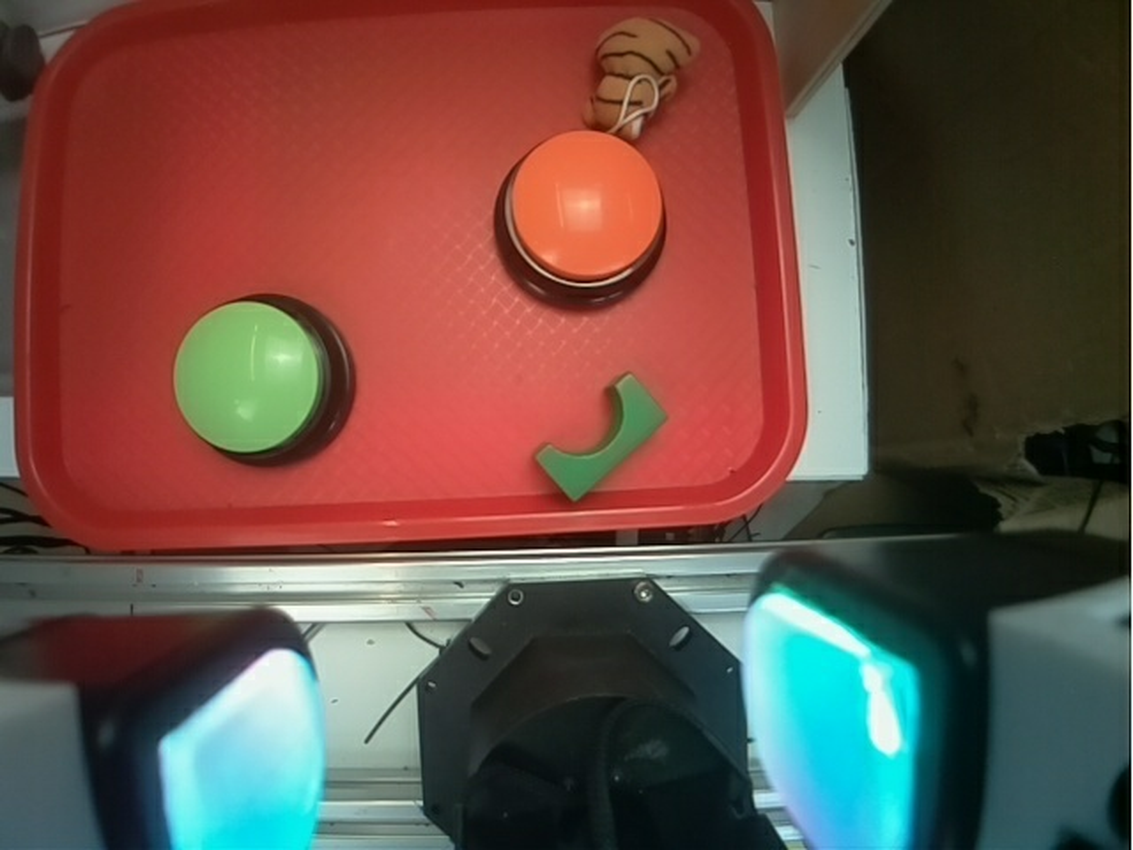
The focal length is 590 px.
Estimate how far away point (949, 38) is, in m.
0.272
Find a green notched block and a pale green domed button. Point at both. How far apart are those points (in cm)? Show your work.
Green notched block: pixel (613, 455), depth ≈ 28.3 cm
Pale green domed button: pixel (254, 376), depth ≈ 26.9 cm
Gap in the image plane ≈ 17.3 cm
Depth gap = 28.3 − 26.9 = 1.4 cm
Total distance = √(gap in the image plane² + depth gap²) = √(17.3² + 1.4²) = 17.4 cm
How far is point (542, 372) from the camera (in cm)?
30.5
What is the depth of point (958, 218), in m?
0.291
